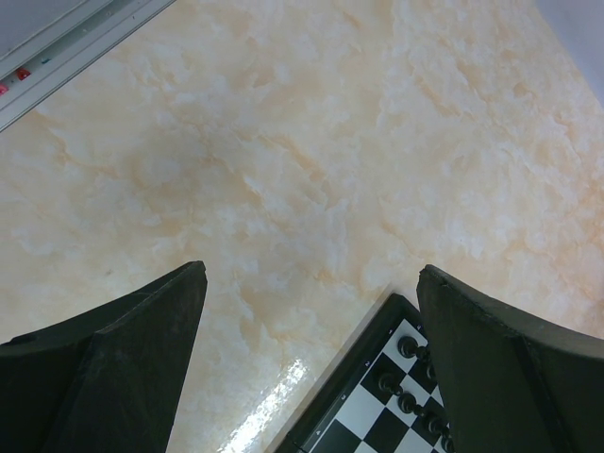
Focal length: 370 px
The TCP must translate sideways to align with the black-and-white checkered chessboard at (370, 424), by 0.050 metres right.
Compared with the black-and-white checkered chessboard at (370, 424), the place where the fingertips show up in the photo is higher.
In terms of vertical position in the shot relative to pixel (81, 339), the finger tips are further up.
